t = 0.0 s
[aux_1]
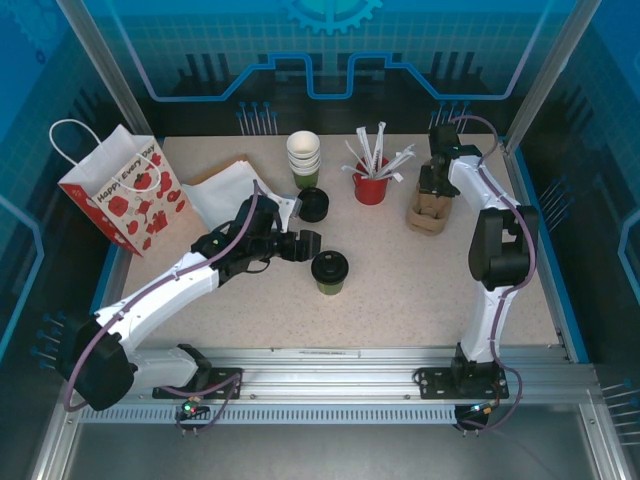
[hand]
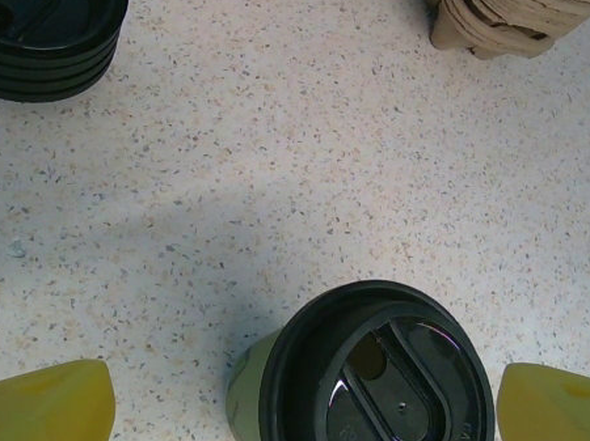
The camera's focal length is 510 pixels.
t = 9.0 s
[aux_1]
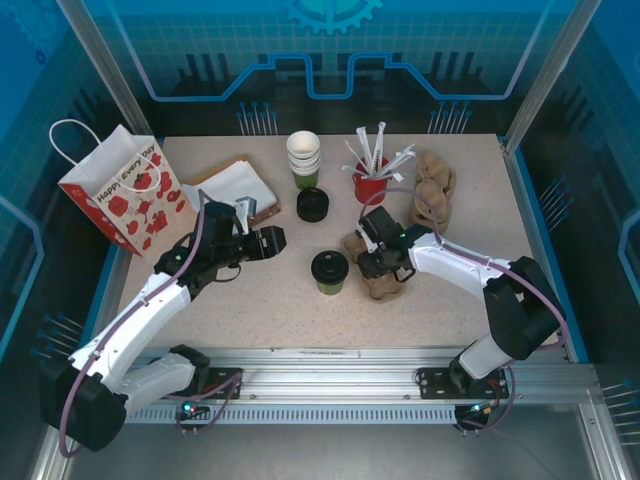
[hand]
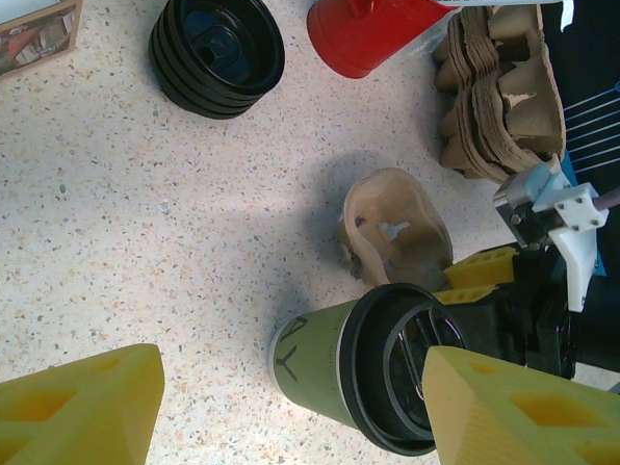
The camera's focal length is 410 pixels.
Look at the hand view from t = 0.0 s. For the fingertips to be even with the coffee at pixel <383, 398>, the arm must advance 5.2 cm.
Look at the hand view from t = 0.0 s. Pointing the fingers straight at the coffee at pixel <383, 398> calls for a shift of 2.6 cm to the right and 6.1 cm down.
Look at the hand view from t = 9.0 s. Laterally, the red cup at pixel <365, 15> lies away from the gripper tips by 6.0 cm to the right.
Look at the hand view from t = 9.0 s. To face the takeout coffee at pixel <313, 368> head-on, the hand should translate 1.2 cm to the right and 10.8 cm down.
